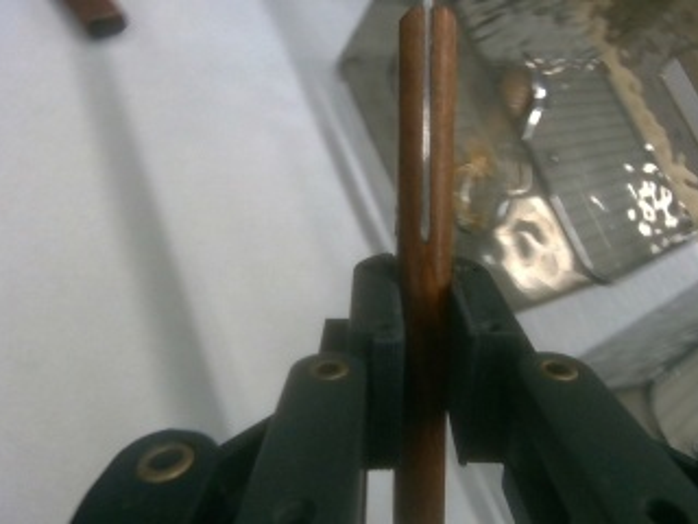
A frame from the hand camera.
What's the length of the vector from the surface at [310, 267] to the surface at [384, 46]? 10.1 centimetres or so.
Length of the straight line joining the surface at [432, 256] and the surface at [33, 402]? Roughly 12.7 centimetres.
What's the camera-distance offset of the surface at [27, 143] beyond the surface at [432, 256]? Estimated 8.5 centimetres.
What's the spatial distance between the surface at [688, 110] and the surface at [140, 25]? Approximately 35.6 centimetres.
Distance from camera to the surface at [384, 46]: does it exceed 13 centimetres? yes
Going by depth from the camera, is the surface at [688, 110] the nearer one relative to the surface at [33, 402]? no
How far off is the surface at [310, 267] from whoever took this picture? I'd say 19.3 centimetres.
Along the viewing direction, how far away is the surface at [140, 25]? I'd estimate 19.9 centimetres.
